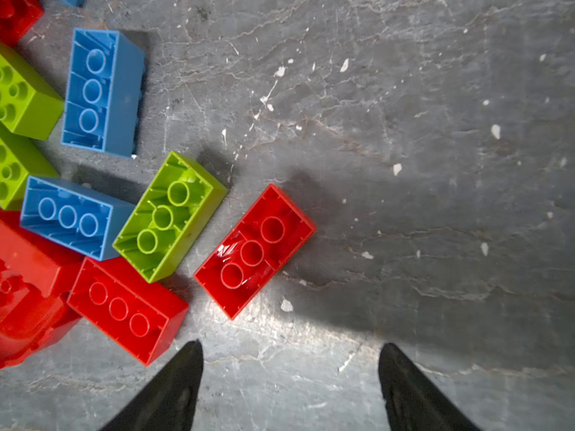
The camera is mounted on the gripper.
**if the hand moves 0.1 m straight ahead, does it still fall short of the upturned red brick @ (254, 251)
Answer yes or no.**
no

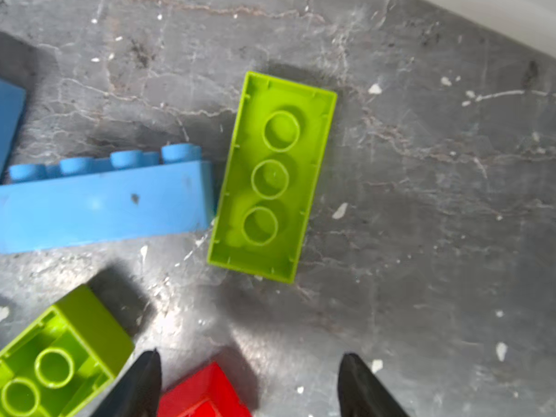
**if the hand moves 0.02 m straight ahead, does it still fall short of the upturned green brick @ (273, 177)
Answer yes or no.**
yes

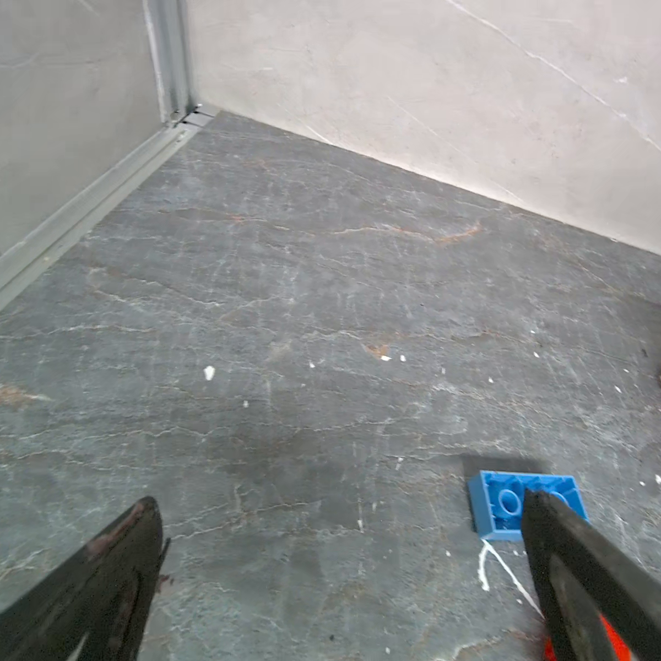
**if the hand moves 0.03 m straight ahead, does it still fall short of the blue brick @ (499, 503)
Answer yes or no.**
yes

